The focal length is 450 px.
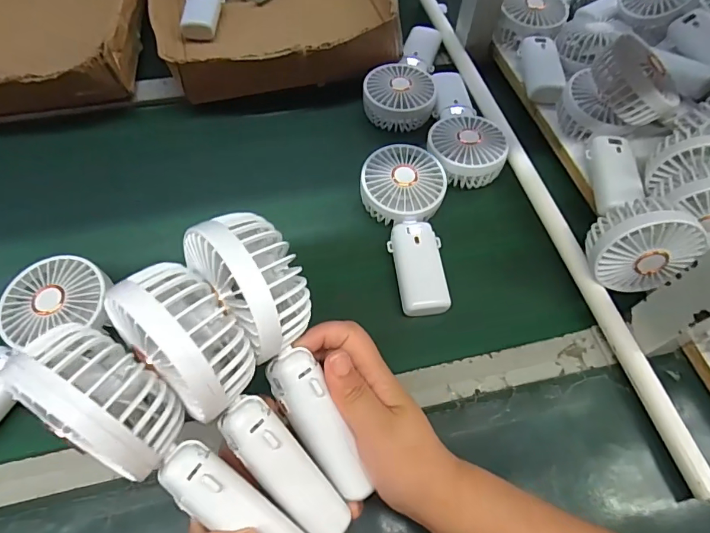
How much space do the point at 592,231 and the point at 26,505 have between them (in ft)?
1.659

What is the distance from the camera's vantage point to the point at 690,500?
349 mm

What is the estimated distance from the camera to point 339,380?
0.264m

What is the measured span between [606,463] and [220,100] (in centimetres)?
54.8

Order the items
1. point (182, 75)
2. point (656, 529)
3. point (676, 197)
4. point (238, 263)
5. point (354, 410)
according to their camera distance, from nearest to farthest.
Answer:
point (238, 263) < point (354, 410) < point (656, 529) < point (676, 197) < point (182, 75)

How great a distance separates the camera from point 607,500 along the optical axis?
0.353 m

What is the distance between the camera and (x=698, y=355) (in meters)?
0.392

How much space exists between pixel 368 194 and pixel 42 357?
1.027ft

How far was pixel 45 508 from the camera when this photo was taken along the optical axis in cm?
33.1

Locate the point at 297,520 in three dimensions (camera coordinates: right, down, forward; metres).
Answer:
(-0.032, 0.140, 0.250)

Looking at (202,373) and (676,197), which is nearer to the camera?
(202,373)

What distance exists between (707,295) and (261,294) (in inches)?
12.27

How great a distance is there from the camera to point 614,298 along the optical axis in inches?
16.30

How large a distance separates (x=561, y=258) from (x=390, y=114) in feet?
0.827

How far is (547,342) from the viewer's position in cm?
41.6

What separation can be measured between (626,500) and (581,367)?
106 millimetres

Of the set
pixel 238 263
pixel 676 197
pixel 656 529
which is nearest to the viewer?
pixel 238 263

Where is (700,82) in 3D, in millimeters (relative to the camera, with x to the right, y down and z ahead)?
(369, -197, 484)

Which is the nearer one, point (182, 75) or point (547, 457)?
point (547, 457)

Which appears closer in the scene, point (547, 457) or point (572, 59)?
point (547, 457)

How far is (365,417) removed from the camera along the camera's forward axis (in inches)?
10.20

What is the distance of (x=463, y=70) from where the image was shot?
0.579 metres

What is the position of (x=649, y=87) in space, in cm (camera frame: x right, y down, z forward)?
(26.9, -16.3, 41.4)
